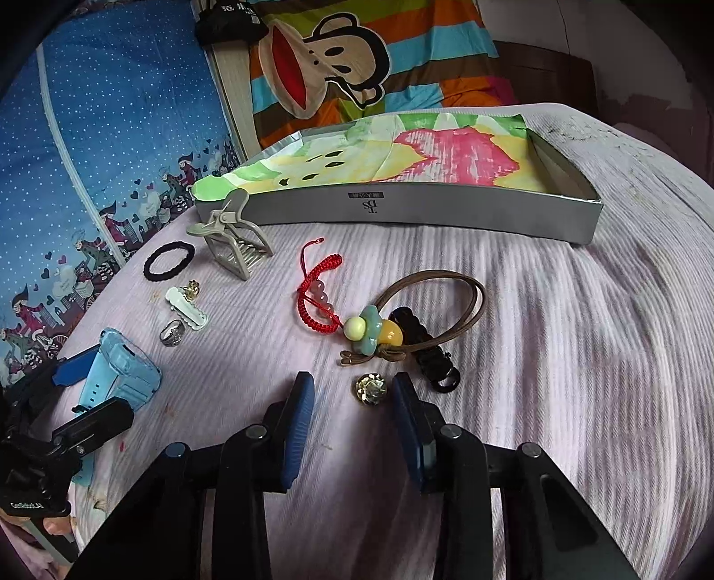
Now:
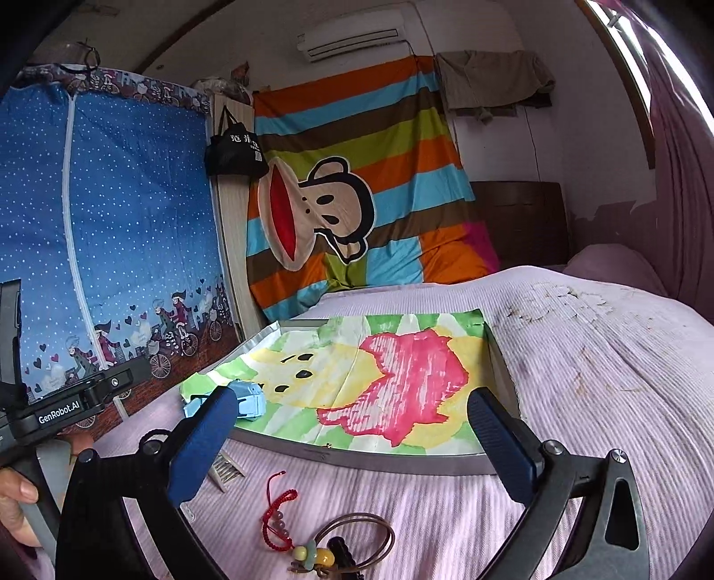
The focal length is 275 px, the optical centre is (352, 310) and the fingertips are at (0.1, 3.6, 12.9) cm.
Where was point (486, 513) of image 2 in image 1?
[581, 275]
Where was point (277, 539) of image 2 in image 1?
[318, 315]
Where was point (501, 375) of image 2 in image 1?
[555, 164]
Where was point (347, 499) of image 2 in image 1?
[408, 259]
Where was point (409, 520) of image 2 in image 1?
[495, 272]
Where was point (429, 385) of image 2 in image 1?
[478, 166]
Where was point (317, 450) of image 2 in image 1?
[366, 191]
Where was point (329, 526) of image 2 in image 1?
[389, 291]
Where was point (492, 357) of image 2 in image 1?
[540, 153]
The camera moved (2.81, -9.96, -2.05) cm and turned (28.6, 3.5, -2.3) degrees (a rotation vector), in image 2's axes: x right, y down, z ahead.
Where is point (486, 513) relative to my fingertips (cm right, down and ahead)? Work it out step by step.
In image 1: (581, 275)
Lens distortion: too large to triangulate
Estimated depth ≈ 13.8 cm
Right of the camera ≈ 9.6 cm
Down from the camera ≈ 14.4 cm
Offset = (right, down, depth) − fingertips = (9.6, 14.4, 13.8) − (0.1, 3.6, 12.9) = (9.5, 10.8, 0.9) cm
Would the fingertips close on that exact spot? no
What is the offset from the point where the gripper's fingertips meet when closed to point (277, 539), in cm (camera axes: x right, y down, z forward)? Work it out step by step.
In image 1: (318, 315)
Lens distortion: too large to triangulate
Estimated depth ≈ 14.5 cm
Right of the camera ≈ -5.6 cm
Down from the camera ≈ 16.9 cm
Offset = (right, down, depth) − fingertips = (-5.6, 16.9, 14.5) − (0.1, 3.6, 12.9) = (-5.7, 13.3, 1.6) cm
Would the fingertips close on that exact spot? no
